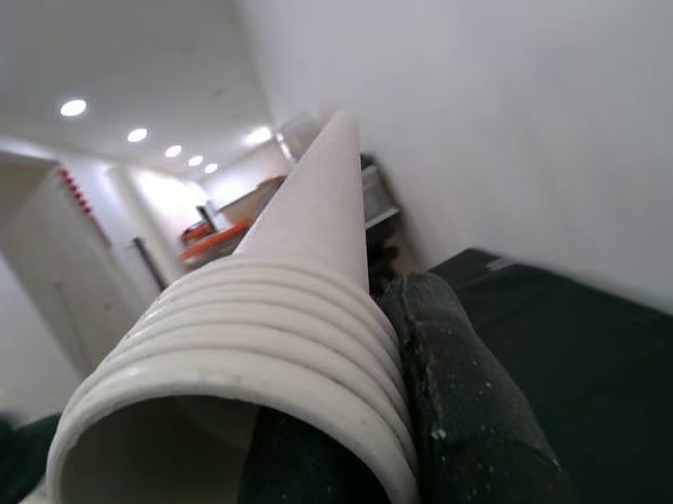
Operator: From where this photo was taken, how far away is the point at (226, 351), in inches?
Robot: around 2.7 in
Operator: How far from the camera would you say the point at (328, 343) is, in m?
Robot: around 0.067 m
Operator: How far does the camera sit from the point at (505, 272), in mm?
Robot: around 921 mm
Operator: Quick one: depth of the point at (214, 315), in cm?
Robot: around 7.2 cm
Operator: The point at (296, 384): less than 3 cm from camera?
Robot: nope
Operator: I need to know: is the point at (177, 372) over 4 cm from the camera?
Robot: yep
